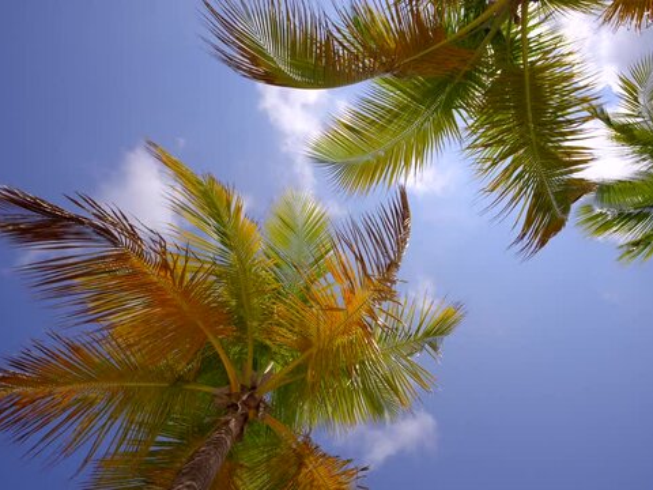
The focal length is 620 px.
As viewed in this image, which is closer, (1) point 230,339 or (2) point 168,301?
(2) point 168,301

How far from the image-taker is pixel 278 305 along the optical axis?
22.8ft

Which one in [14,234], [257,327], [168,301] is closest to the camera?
[14,234]

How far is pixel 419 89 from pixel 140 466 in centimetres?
548

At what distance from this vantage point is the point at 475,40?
7.59 metres

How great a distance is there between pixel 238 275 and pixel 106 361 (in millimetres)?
1592

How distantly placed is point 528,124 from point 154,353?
4.76 meters

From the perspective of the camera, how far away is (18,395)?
5.95m

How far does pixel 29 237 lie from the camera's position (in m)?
5.12

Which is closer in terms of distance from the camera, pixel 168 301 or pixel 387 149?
pixel 168 301

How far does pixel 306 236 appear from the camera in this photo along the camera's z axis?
870 centimetres

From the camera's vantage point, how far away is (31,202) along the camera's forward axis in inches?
202

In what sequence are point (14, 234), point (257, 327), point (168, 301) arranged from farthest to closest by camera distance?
point (257, 327) → point (168, 301) → point (14, 234)

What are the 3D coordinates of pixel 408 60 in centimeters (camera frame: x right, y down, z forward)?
(87, -195, 654)

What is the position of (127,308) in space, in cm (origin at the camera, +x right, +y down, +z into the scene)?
(-186, 59, 589)

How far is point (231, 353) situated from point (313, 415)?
1310 mm

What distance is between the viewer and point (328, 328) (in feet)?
20.8

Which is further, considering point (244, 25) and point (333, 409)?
point (333, 409)

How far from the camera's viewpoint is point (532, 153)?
7.01 meters

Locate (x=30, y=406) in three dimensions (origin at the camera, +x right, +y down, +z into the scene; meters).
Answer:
(-2.78, 1.52, 5.99)

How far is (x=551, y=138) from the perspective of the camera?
6.94 meters

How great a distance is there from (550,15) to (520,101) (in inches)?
49.3

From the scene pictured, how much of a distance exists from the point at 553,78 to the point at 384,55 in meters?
2.07
